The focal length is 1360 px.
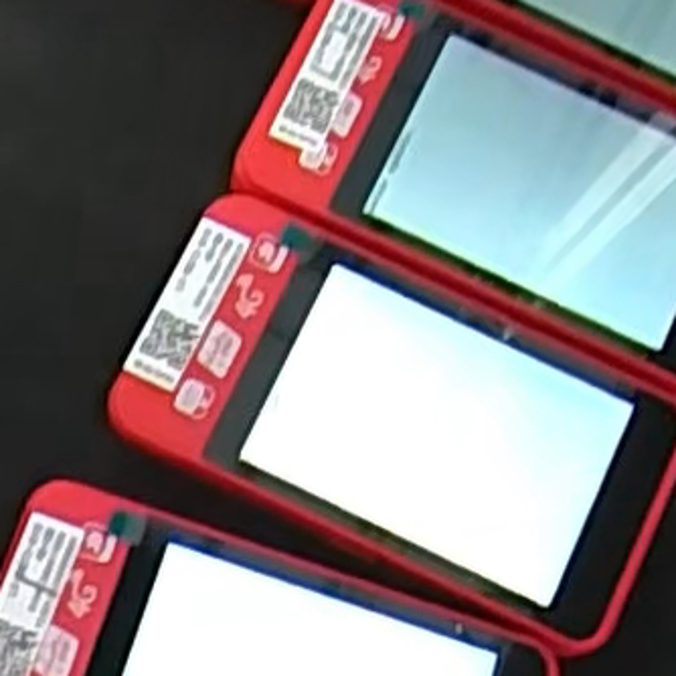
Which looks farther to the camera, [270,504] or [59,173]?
[59,173]

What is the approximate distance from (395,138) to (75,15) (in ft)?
0.283

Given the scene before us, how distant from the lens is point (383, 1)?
0.327 metres

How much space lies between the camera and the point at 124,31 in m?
0.335

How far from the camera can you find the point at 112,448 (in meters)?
0.300

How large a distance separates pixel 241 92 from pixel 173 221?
0.037m

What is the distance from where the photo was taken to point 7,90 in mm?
333

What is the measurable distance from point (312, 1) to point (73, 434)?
120 millimetres

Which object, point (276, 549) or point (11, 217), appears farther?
point (11, 217)

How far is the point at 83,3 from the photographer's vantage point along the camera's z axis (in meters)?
0.336

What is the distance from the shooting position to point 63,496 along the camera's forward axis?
0.942ft

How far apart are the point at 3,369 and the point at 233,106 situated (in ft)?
0.272

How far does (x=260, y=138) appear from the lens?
31.7cm

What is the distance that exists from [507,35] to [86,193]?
0.105m

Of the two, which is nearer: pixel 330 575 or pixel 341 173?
pixel 330 575

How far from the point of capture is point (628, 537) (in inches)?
11.91

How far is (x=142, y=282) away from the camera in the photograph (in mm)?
310

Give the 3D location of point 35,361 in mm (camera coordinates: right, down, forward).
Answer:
(-70, 5, 310)

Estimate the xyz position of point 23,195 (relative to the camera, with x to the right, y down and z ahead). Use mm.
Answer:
(-76, -35, 328)

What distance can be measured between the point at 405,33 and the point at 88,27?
7.8 centimetres

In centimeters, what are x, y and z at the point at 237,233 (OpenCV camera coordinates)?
(-2.3, -2.3, 30.6)
